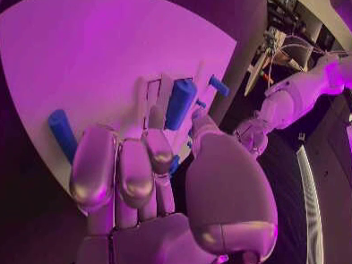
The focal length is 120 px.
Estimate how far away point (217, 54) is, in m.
0.208
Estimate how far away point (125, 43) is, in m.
0.084
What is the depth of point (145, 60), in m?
0.110
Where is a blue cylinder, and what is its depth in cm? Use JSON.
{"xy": [180, 102], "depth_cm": 14.8}
